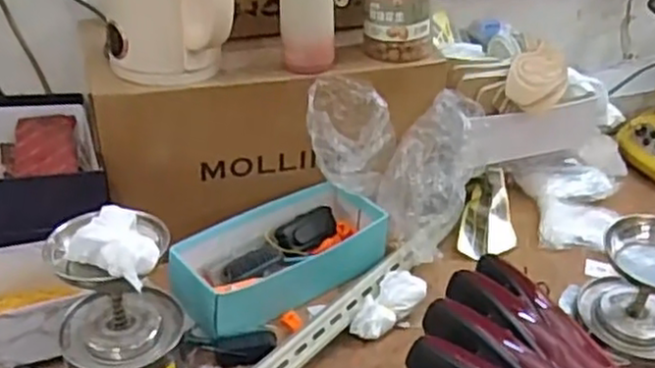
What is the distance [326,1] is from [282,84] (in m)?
0.129

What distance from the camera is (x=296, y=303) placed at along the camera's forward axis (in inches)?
39.73

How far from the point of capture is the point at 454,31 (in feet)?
4.411

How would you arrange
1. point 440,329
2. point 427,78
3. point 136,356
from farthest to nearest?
point 427,78 > point 136,356 > point 440,329

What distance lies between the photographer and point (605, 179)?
1.243 meters

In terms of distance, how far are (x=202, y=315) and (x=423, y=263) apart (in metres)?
0.326

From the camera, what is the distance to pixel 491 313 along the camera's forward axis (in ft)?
2.249

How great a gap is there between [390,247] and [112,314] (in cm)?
43.3

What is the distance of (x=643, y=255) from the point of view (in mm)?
848

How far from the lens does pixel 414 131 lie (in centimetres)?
105.9

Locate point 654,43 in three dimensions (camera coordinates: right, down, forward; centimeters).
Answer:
(69.6, -29.8, 155.3)

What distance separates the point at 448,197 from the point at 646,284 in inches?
12.57

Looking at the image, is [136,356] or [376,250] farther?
[376,250]

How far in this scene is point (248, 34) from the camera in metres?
1.083

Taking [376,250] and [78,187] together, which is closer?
[78,187]

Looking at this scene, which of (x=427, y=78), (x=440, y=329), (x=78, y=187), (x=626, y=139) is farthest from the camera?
(x=626, y=139)

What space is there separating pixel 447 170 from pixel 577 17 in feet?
1.897

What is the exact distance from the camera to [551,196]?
121.3cm

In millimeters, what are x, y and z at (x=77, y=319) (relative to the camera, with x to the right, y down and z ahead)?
(-287, 156, 841)

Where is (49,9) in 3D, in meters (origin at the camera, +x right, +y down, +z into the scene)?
(-0.416, -0.261, 1.110)

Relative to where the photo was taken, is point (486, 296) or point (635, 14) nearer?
point (486, 296)

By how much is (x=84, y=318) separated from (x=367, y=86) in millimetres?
472

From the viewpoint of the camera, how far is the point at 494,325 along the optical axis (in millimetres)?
676
